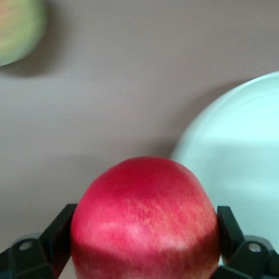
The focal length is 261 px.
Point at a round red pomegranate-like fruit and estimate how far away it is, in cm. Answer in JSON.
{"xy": [146, 218], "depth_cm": 11.1}
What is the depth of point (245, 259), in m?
0.099
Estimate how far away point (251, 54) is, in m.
0.240
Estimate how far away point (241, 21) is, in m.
0.239
